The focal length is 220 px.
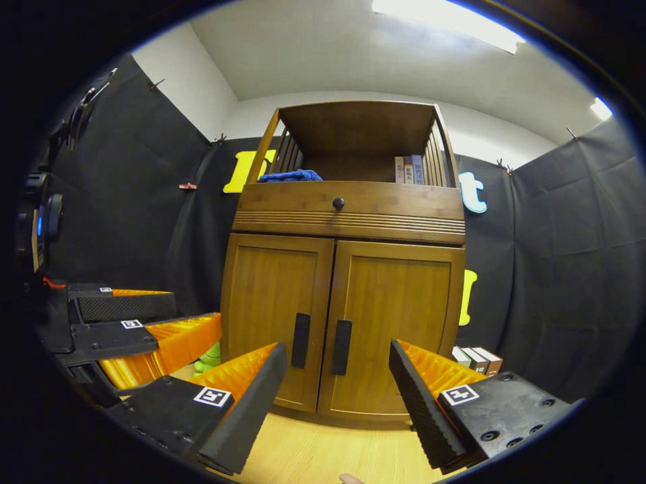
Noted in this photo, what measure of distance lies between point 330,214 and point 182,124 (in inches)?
45.62

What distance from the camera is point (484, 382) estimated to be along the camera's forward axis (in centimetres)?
5.7

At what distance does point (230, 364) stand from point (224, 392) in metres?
0.039

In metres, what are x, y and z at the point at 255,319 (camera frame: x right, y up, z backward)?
(-0.160, -0.204, -0.455)

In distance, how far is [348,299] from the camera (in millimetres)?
421

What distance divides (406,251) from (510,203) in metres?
1.108

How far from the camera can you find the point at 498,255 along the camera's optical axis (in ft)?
2.848

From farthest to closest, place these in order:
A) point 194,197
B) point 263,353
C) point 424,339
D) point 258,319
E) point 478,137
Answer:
point 478,137
point 194,197
point 258,319
point 424,339
point 263,353

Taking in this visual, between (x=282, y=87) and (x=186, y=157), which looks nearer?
(x=186, y=157)

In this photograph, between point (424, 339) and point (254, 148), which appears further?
point (254, 148)

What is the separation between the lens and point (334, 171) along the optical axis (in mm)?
962

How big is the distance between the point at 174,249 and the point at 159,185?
377 mm

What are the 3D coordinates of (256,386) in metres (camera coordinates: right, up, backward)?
(-0.036, -0.084, -0.084)

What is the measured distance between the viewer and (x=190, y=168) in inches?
40.51

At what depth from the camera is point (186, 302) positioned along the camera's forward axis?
927mm

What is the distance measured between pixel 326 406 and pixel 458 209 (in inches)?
23.81

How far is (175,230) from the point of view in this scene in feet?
3.117

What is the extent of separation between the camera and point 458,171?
1032 millimetres

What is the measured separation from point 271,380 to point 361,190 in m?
0.456

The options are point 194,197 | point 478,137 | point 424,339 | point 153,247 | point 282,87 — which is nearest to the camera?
point 424,339

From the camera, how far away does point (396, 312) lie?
15.35 inches

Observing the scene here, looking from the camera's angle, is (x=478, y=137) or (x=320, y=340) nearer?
(x=320, y=340)

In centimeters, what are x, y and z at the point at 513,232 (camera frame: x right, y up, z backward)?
(107.9, 6.9, -86.8)
